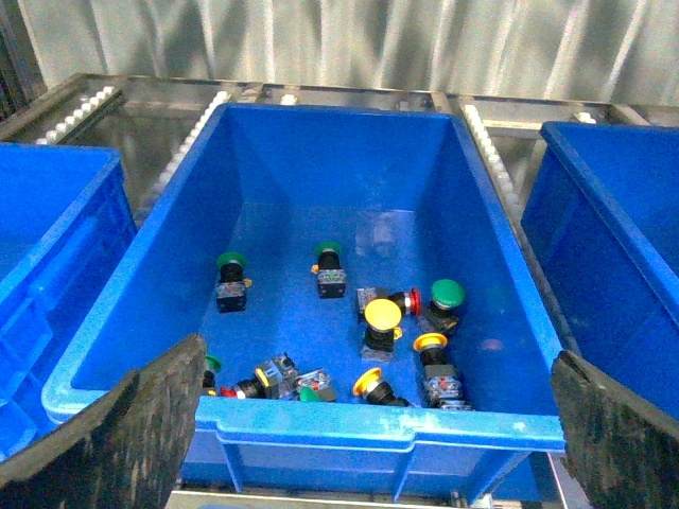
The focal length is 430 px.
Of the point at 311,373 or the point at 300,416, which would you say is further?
the point at 311,373

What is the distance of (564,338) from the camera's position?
1.591ft

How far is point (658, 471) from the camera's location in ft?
0.237

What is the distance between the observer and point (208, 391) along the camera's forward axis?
1.436 feet

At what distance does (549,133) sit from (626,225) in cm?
21.8

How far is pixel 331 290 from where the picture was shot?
573 millimetres

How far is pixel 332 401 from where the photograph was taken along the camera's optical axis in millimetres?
440

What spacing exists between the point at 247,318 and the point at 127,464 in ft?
1.584

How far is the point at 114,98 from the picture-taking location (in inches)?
38.27

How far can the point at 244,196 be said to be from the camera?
73.1 centimetres

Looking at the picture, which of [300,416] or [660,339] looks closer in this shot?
[300,416]

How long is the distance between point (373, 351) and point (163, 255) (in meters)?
0.251

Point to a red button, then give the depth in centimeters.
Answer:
(412, 302), 55.1 centimeters

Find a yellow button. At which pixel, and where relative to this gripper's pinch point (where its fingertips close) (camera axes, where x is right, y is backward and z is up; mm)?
[382,315], offset (39, -362, -39)

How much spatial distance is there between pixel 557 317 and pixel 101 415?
20.85 inches

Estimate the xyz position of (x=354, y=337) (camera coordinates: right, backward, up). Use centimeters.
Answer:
(2.0, -52.5, -9.6)

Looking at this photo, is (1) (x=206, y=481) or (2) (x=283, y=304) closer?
(1) (x=206, y=481)

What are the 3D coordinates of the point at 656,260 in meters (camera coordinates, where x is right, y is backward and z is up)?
(0.287, -0.380, 0.000)

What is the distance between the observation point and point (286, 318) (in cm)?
54.9
